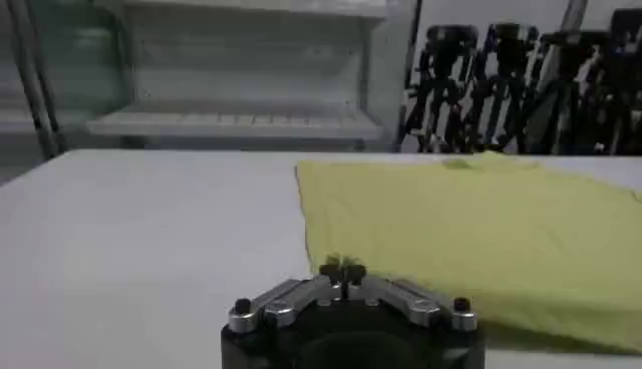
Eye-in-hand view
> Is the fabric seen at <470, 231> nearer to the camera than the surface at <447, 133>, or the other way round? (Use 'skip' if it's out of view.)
fabric seen at <470, 231>
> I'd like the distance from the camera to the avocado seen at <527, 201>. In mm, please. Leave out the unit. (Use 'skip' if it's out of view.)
skip
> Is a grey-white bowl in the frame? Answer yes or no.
No.
